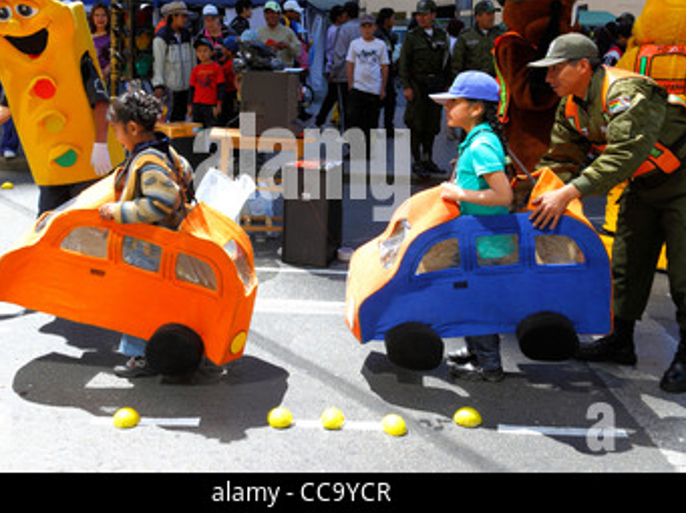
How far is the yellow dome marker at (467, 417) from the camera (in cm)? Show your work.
Opposite edges: (452, 418), (482, 418)
Actual span across the line of sight: about 14.3 cm
Span in the image = 482 - 452 = 30 px
Focal length: about 710 px
Distance from the camera = focal length * actual span / span in the image = 710 * 14.3 / 30 = 338.4 cm
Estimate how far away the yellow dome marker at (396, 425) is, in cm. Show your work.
Opposite edges: (381, 425), (406, 425)
Actual span across the line of sight: about 12.0 cm
Span in the image = 406 - 381 = 25 px
Distance from the camera = focal length * actual span / span in the image = 710 * 12.0 / 25 = 340.8 cm
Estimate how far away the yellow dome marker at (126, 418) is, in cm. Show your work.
Opposite edges: (112, 418), (140, 418)
Actual span across the line of sight: about 13.1 cm
Span in the image = 140 - 112 = 28 px
Distance from the camera = focal length * actual span / span in the image = 710 * 13.1 / 28 = 332.2 cm
